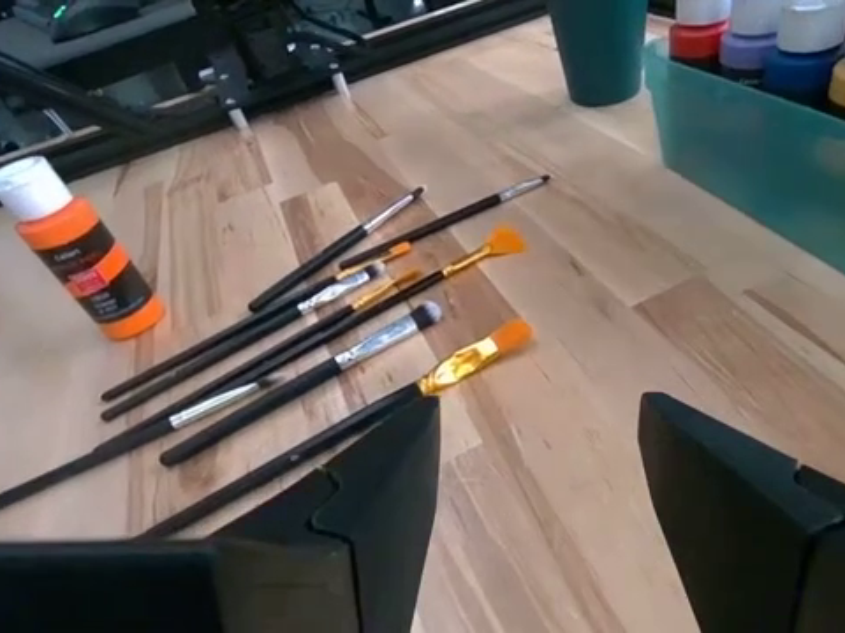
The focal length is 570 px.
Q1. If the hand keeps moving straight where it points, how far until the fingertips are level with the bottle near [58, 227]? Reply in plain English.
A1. The remaining forward travel before the fingers are even with the bottle near [58, 227] is 17.9 cm.

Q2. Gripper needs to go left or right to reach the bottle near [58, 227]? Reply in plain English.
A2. To center on the bottle near [58, 227], the arm must translate left.

